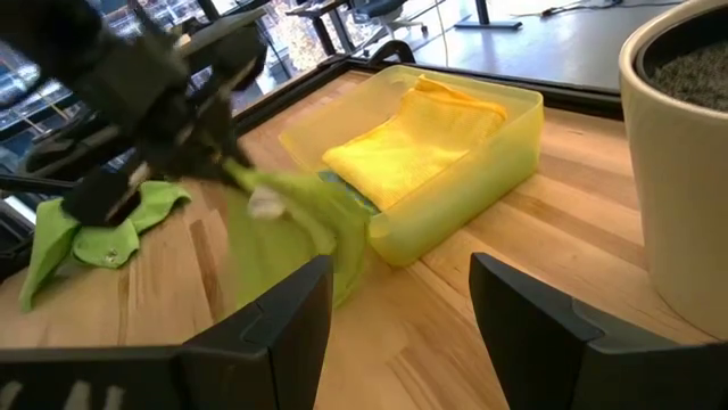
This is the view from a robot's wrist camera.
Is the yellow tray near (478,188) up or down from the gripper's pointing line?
It's down in the gripper's frame.

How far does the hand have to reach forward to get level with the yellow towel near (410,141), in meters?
Roughly 0.305 meters.

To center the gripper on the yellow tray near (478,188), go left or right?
From what I can see, right.

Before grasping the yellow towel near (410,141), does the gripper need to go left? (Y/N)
N.

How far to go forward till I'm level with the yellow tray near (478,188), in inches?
Approximately 7.4 inches.

